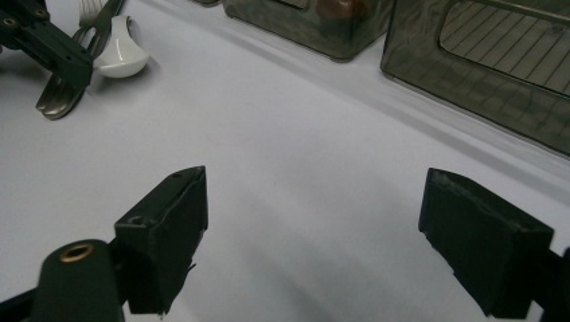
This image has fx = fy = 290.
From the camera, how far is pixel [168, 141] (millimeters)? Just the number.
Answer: 187
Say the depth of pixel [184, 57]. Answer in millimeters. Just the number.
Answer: 249
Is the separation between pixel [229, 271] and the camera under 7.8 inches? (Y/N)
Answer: Y.
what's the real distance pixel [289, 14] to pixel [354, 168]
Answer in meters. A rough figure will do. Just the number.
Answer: 0.14
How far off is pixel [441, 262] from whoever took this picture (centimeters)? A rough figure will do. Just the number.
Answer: 13
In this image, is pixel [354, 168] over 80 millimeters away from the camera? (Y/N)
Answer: Y.
